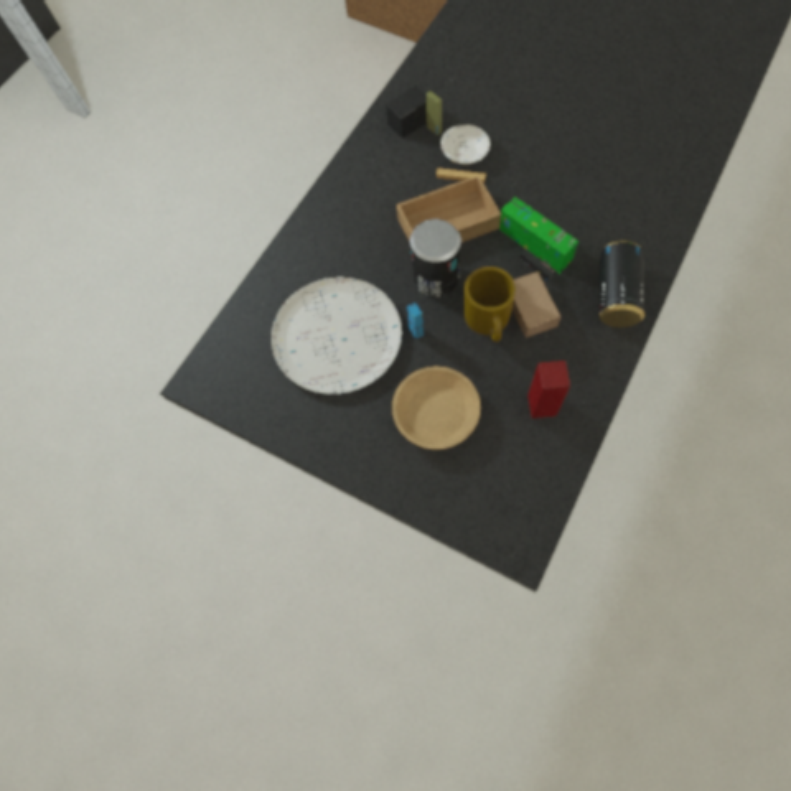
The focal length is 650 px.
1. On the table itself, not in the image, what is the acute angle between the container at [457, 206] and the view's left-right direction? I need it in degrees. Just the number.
23
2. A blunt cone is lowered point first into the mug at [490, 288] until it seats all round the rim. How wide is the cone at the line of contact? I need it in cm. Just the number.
6.5
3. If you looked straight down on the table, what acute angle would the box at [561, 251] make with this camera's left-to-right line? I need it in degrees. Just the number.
43
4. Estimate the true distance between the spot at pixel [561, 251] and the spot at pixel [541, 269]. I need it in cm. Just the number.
4.5
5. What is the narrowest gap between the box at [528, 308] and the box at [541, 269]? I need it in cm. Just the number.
1.6
